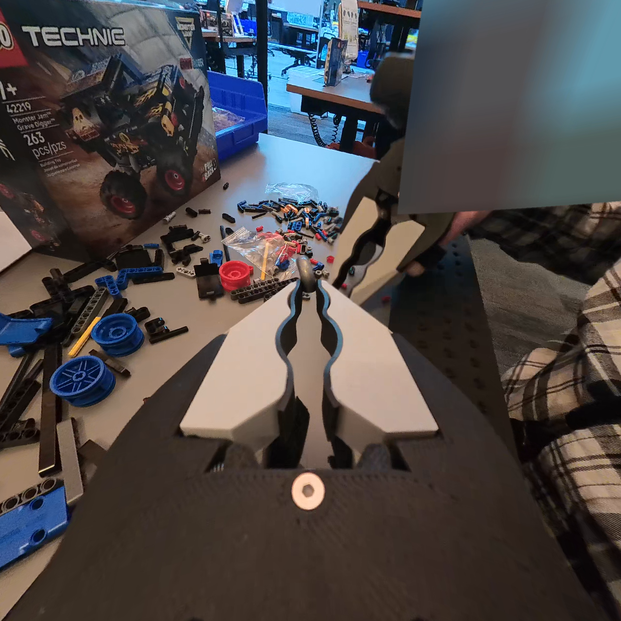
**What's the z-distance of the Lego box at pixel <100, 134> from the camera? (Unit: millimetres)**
244 mm

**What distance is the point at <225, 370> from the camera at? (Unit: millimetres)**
80 mm

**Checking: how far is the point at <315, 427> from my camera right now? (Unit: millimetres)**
195 mm

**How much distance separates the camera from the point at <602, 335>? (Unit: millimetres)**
181 mm

